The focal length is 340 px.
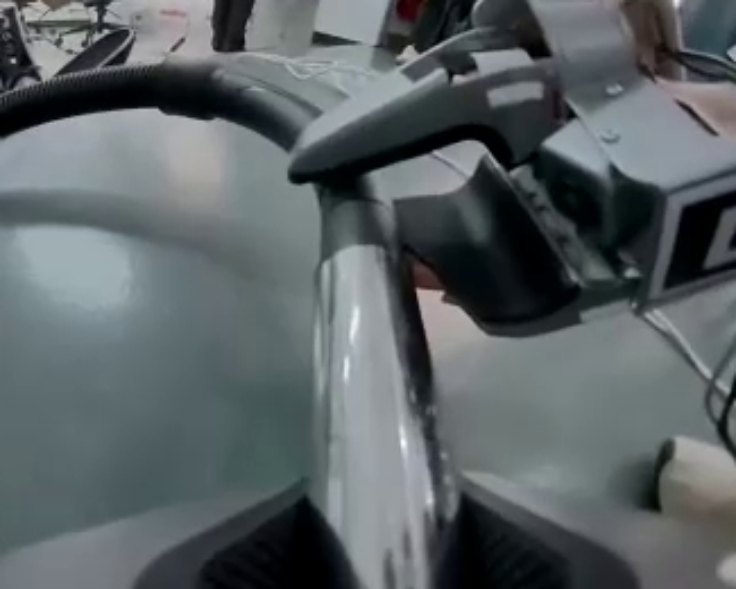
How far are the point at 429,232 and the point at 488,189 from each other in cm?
3.6

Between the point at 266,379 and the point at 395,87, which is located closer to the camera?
the point at 395,87

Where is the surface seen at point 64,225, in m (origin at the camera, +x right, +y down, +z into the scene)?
(-0.226, -0.053, 0.205)

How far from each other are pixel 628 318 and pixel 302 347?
1.323 feet

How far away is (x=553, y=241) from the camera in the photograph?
0.12m

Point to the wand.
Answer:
(377, 406)

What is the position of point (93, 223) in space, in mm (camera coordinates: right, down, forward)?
(-207, -55, 217)

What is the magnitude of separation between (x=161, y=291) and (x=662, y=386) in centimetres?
47.5

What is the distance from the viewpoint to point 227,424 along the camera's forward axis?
0.515ft

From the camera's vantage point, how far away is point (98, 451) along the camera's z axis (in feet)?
0.41

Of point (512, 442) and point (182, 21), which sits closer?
point (512, 442)

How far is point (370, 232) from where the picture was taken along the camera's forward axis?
132mm

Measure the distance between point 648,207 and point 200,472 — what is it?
0.19 m

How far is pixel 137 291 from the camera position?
192 mm

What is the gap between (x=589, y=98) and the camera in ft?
0.29

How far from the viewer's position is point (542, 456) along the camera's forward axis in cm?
20.6

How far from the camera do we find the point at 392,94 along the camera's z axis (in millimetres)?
118

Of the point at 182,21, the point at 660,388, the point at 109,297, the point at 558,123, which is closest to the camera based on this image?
the point at 558,123
